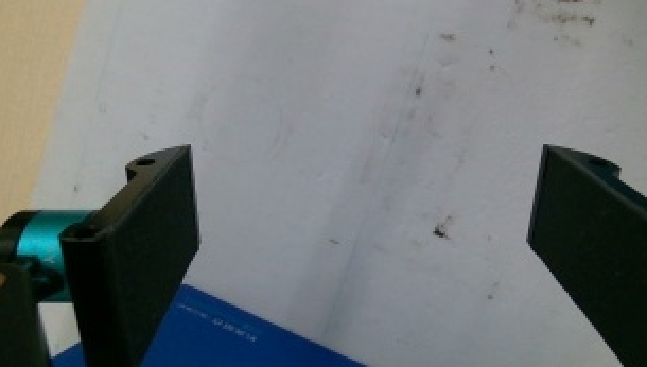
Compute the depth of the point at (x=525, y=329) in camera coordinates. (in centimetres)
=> around 24.4 centimeters
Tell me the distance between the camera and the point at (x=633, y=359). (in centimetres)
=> around 7.8 centimeters
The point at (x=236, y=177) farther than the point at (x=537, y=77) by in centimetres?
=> around 3.6 centimeters
